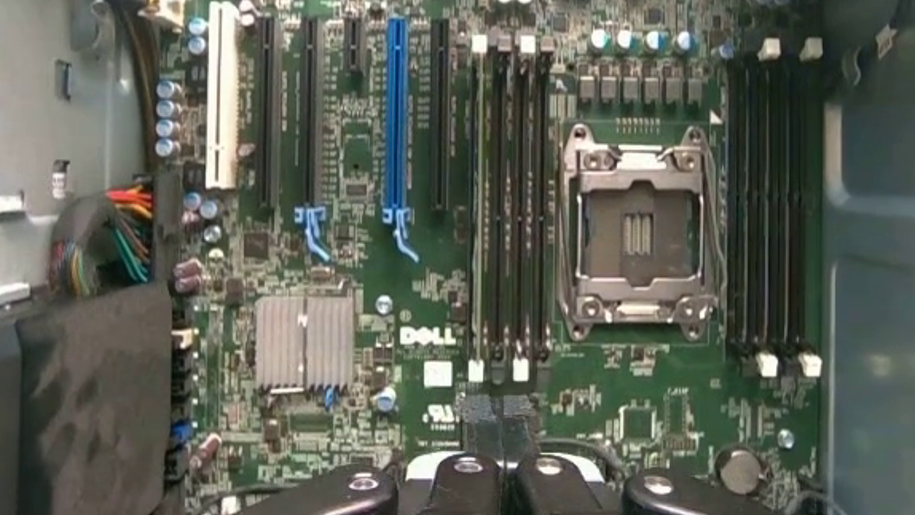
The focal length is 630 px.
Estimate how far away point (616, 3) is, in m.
0.307
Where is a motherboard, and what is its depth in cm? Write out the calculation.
Pixel: (482, 185)
Opposite edges: (184, 204), (818, 204)
Apparent span = 818 - 184 = 634 px
Actual span ≈ 30.7 cm
Depth = focal length · actual span / apparent span = 630 · 30.7 / 634 = 30.5 cm
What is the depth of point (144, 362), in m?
0.254
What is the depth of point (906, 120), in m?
0.256
